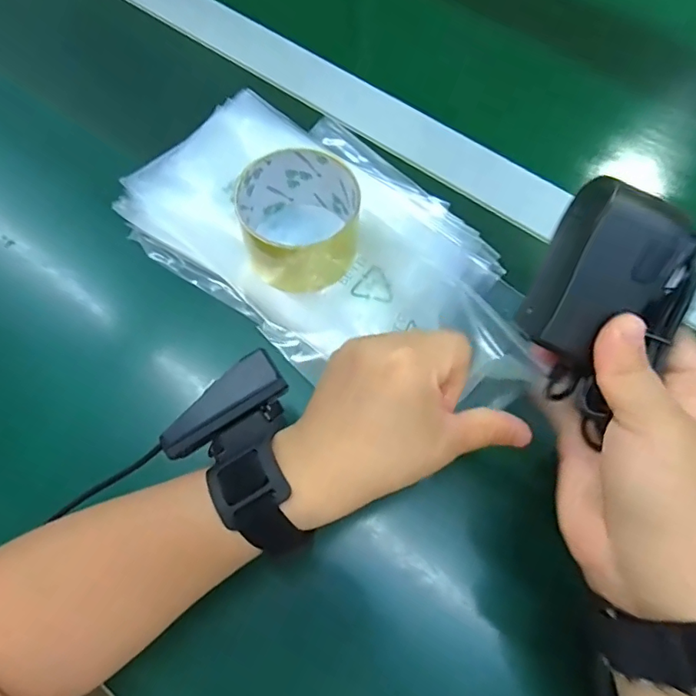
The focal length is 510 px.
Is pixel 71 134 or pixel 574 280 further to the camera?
pixel 71 134

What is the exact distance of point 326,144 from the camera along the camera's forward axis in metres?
0.421

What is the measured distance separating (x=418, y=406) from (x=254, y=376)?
0.090m

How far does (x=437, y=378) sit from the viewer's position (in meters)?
0.230

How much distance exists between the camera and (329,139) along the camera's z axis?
420 mm

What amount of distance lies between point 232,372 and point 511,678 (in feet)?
0.833

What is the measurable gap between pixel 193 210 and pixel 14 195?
0.458m

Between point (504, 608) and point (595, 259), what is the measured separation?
242mm

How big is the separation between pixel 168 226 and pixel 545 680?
391mm

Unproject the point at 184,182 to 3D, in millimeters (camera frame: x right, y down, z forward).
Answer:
(-130, -131, 404)

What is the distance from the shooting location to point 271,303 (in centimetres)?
35.9

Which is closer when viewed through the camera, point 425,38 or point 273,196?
point 273,196

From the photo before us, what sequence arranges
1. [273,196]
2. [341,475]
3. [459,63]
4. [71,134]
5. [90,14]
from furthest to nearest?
[459,63]
[71,134]
[90,14]
[273,196]
[341,475]

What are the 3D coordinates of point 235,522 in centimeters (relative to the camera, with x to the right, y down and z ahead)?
(-5.1, 7.9, 23.4)

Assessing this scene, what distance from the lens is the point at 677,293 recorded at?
0.216 m

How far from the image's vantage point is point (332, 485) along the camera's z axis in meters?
0.235

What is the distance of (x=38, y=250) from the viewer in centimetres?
75.2

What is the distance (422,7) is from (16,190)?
2.220 ft

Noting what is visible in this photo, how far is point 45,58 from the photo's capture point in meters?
0.605

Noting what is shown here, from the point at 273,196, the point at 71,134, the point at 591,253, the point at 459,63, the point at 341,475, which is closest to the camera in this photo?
the point at 591,253

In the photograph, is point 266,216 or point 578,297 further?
point 266,216

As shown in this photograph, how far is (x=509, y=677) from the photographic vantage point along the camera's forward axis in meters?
0.322

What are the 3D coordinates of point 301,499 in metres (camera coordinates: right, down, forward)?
(-0.021, 0.069, 0.235)
